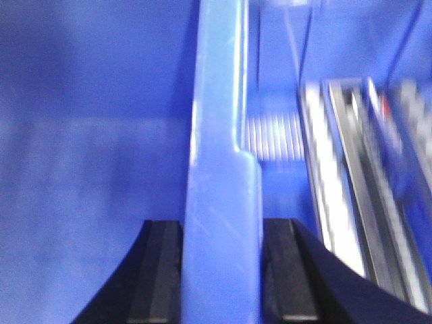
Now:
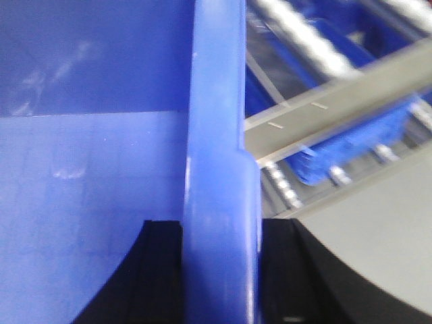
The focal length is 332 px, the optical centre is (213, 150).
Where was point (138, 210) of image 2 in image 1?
hidden
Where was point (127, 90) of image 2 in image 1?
[130, 138]
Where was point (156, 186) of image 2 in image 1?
hidden
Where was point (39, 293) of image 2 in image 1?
out of view
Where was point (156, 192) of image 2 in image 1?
hidden
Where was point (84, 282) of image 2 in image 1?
out of view
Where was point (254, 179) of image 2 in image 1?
moved
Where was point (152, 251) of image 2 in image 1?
on the gripper
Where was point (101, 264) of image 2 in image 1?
hidden
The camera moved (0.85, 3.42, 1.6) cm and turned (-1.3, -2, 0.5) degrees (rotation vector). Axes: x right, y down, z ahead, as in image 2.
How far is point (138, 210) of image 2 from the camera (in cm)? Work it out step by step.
Match in image 1: hidden, so can't triangulate
Depth by eye ≈ 27.9 cm
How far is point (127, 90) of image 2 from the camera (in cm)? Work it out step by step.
Match in image 1: (130, 138)
Lens distortion: small
Without the rotation = (130, 138) rotated by (1.3, 2, -0.5) degrees = (142, 131)
Parallax in y = 131 − 90 = 41 px
Pixels from centre = 131 − 150 = -19 px
Depth = (focal length × move down − pixels from centre × move ahead) / parallax = (332 × 3.42 − (-19) × 1.6) / 41 = (1135.44 − (-30.4)) / 41 = 1165.84 / 41 = 28.4 cm
